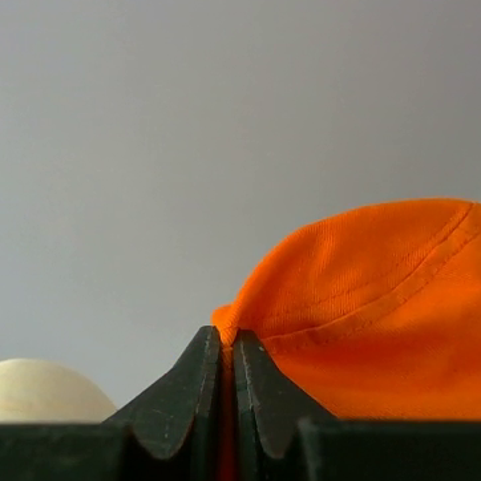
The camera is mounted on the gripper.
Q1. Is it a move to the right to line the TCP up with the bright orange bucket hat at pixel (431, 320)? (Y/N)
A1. Y

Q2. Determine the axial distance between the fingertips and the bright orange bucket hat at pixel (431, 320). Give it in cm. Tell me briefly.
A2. That'd be 3.1cm.

